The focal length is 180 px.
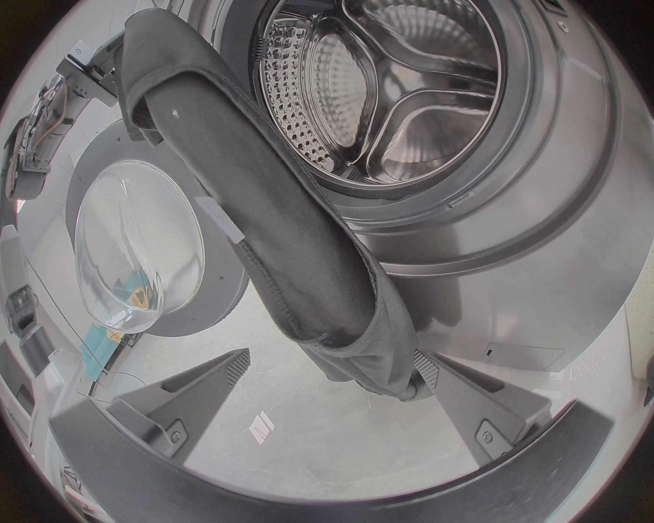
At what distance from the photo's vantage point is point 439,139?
28.8 centimetres

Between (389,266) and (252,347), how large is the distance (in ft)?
1.89

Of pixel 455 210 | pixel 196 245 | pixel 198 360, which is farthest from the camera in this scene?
pixel 198 360

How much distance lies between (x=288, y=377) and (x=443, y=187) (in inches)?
20.19

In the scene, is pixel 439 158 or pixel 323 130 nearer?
pixel 439 158

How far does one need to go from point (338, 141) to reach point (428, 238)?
1.339 ft

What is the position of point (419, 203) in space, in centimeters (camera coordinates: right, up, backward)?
(8.2, 5.2, -14.2)

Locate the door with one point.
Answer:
(136,246)

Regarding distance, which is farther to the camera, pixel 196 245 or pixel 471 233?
pixel 196 245

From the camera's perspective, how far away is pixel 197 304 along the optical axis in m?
0.30

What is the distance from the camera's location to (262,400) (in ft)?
1.27

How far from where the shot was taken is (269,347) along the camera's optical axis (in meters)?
0.53

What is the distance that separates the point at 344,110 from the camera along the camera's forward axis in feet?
1.12

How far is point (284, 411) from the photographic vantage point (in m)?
0.34

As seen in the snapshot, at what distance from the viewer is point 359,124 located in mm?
358

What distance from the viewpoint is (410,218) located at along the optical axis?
6.09 inches

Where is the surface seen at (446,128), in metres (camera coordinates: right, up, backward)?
(0.244, 0.272, -0.265)

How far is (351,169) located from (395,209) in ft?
1.02
